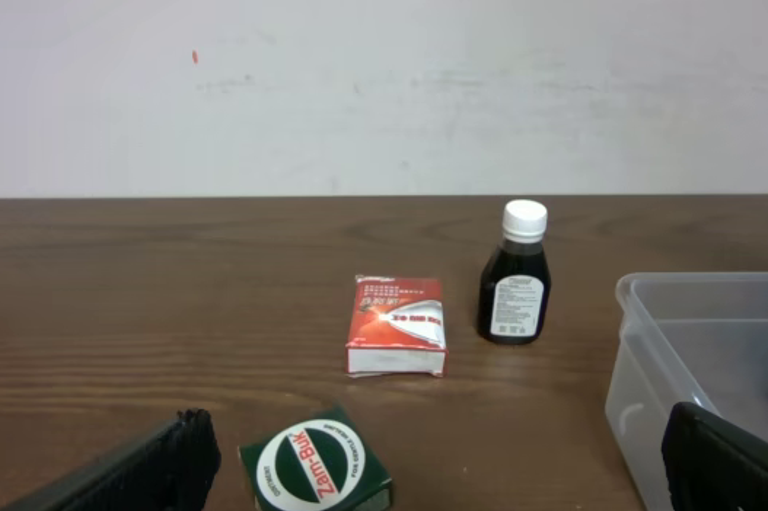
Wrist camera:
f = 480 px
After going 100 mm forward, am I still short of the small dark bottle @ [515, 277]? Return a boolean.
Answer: True
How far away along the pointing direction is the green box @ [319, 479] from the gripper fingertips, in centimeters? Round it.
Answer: Approximately 10 cm.
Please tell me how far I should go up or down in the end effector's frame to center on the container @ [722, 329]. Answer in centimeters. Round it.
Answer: The up/down offset of the container @ [722, 329] from the tool axis, in the gripper frame, is 9 cm down.
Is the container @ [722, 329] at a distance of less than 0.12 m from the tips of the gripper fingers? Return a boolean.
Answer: False
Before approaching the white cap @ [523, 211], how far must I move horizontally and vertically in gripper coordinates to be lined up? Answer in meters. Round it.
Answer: The sideways and vertical offset from the gripper's axis to the white cap @ [523, 211] is 0.07 m right and 0.04 m down.
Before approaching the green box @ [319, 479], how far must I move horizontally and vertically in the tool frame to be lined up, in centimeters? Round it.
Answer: To line the gripper up with the green box @ [319, 479] in its own frame, it should move 5 cm left and 13 cm down.
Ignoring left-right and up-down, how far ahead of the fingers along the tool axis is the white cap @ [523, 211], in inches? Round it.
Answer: Close to 9 in.
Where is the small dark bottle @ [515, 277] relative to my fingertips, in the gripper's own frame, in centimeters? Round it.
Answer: Move the gripper 6 cm right, 9 cm down and 23 cm forward.
